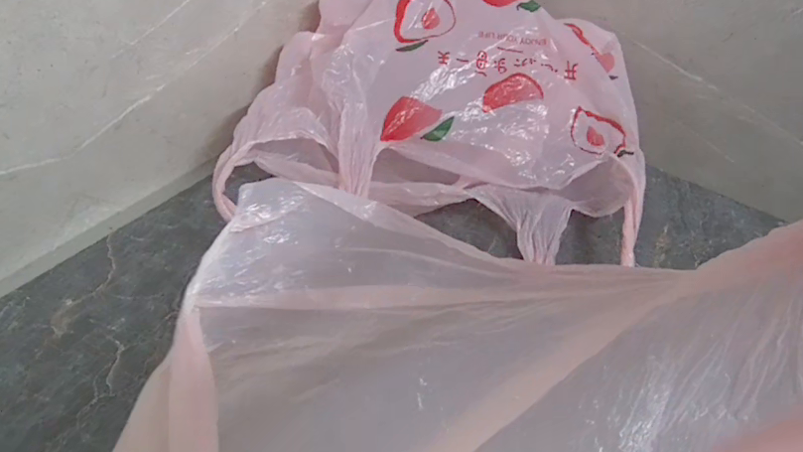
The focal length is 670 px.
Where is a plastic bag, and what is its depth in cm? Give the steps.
Position in the image: (440, 97)
Edges: (271, 84), (637, 137)
Apparent size = √((637 - 271)² + (137 - 84)²) = 370 px
Actual size ≈ 33.7 cm
Depth = focal length × actual size / apparent size = 670 × 33.7 / 370 = 61.0 cm
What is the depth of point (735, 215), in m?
0.62
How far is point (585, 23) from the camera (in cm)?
66.9
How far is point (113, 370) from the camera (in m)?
0.46
